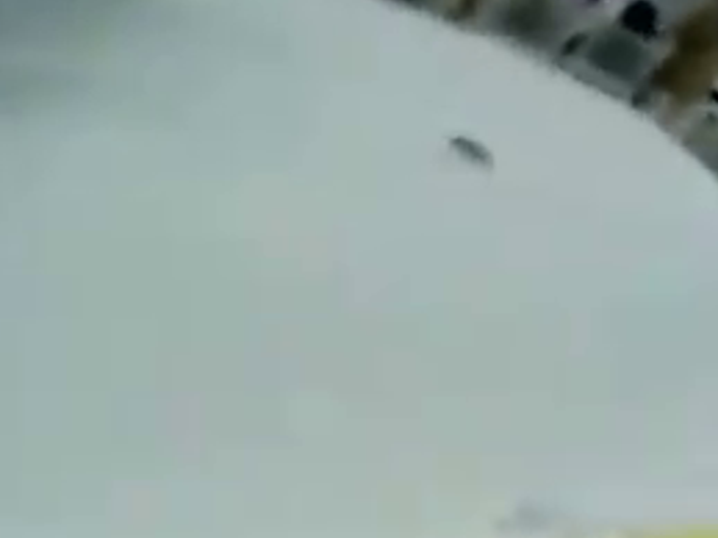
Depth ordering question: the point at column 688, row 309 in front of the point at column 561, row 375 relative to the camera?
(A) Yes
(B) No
(B) No
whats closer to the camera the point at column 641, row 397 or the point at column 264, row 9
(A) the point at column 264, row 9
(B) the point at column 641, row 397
(B) the point at column 641, row 397
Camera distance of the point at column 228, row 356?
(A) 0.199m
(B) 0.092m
(A) 0.199m
